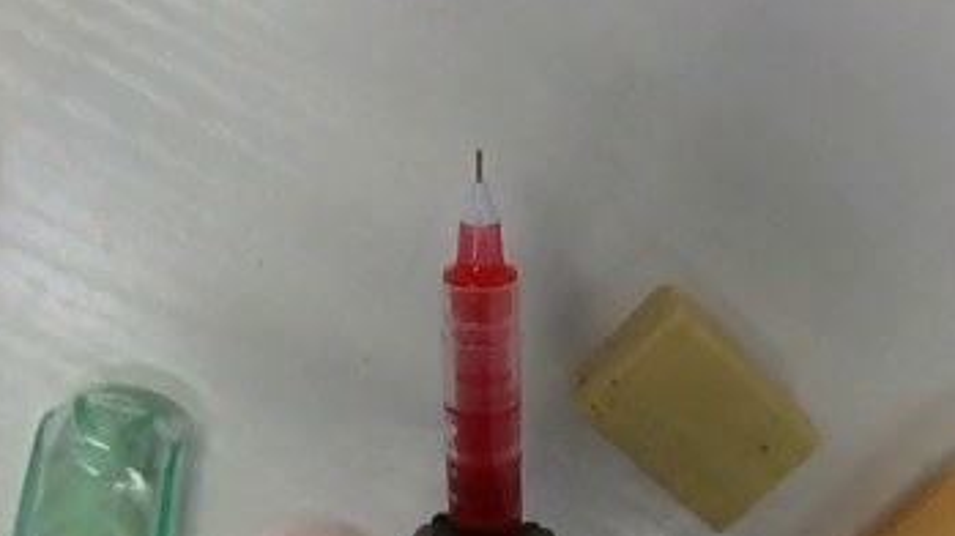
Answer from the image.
The red marker near column 482, row 356 sits 12.7 centimetres from the camera.
The length of the small beige block near column 671, row 389 is about 3.4 centimetres.
To grasp the small beige block near column 671, row 389, the gripper must open about 2.2 centimetres.
The small beige block near column 671, row 389 and the red marker near column 482, row 356 are 3.8 centimetres apart.
